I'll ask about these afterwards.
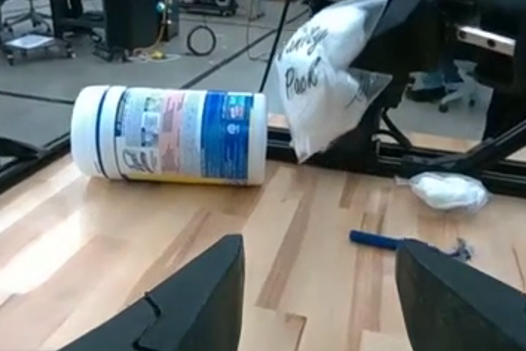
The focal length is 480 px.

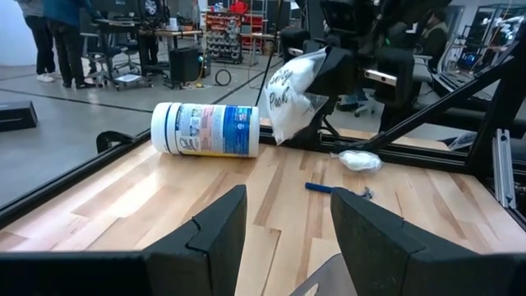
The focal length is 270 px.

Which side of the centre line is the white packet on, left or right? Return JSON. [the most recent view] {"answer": "right"}
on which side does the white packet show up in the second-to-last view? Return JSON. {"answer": "right"}
